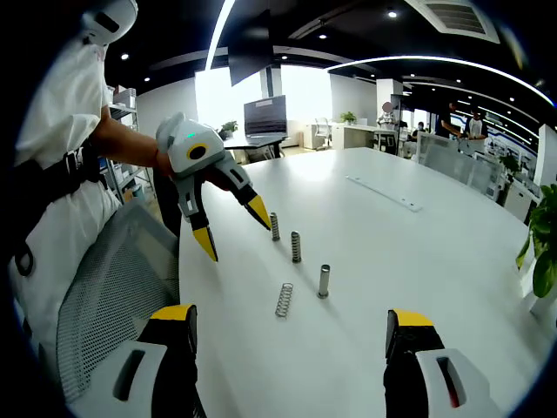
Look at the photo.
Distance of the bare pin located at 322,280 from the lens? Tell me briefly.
The distance between the lens and the bare pin located at 322,280 is 23.2 cm.
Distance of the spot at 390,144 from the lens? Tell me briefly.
The distance between the lens and the spot at 390,144 is 354.9 cm.
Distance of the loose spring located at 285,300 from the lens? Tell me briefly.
The distance between the lens and the loose spring located at 285,300 is 25.0 cm.
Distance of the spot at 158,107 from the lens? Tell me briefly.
The distance between the lens and the spot at 158,107 is 280.3 cm.
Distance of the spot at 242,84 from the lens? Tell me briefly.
The distance between the lens and the spot at 242,84 is 333.3 cm.
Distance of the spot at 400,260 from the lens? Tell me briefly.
The distance between the lens and the spot at 400,260 is 28.9 cm.
